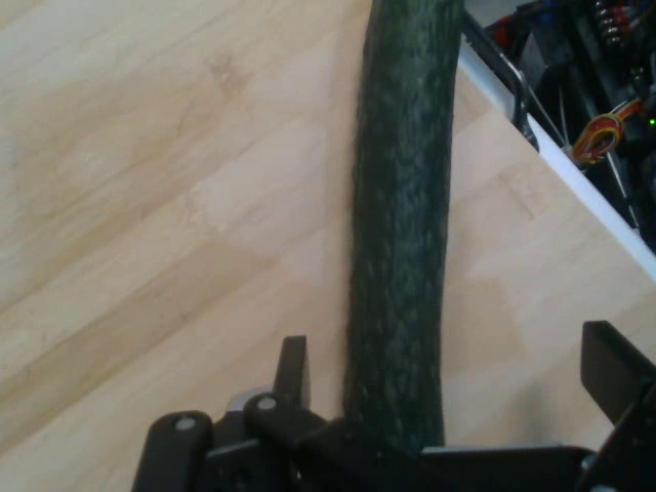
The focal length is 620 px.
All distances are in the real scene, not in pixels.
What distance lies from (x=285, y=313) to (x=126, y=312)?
62 millimetres

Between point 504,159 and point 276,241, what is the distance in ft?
0.324

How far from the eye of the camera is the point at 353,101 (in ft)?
0.868

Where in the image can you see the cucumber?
(406, 206)

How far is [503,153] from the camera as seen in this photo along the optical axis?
25.5 cm

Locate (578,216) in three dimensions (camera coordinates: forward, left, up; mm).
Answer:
(247, -99, 11)

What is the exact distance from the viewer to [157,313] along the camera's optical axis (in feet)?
0.791

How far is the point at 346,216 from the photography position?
25.0cm

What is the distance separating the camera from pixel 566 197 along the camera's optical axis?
0.249 metres

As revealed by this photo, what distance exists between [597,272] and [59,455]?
8.34 inches

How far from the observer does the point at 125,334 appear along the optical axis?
23.9cm

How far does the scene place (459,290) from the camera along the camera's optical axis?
0.239 m

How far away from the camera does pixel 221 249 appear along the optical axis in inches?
9.73

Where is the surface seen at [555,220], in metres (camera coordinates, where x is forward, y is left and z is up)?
(0.246, -0.089, 0.010)

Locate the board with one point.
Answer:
(154, 206)

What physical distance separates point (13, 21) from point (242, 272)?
0.160 metres
